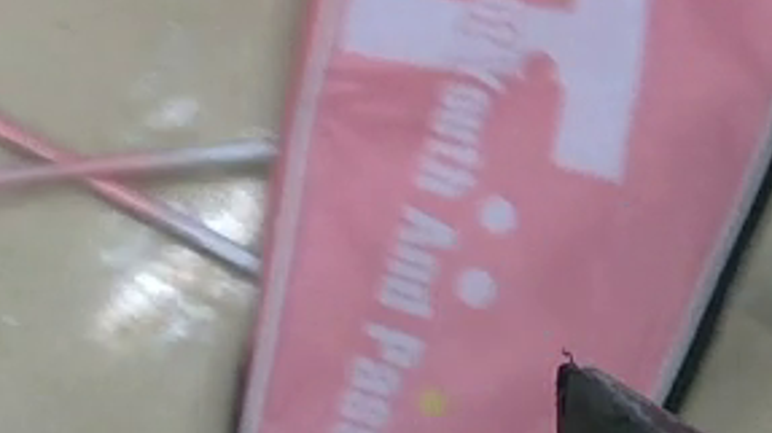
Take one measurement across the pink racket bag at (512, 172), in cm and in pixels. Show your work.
True span ~ 16.0 cm
Edges: (285, 128), (757, 221)
Apparent span = sqrt((757 - 285)**2 + (221 - 128)**2) = 481 px
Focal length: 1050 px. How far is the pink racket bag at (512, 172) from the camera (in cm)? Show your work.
Distance from the camera = focal length * true span / apparent span = 1050 * 16.0 / 481 = 34.9 cm
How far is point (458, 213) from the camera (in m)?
0.335
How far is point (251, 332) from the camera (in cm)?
36.1
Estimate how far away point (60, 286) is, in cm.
35.9
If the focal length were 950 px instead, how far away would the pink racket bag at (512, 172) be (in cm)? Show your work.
Distance from the camera = focal length * true span / apparent span = 950 * 16.0 / 481 = 31.6 cm
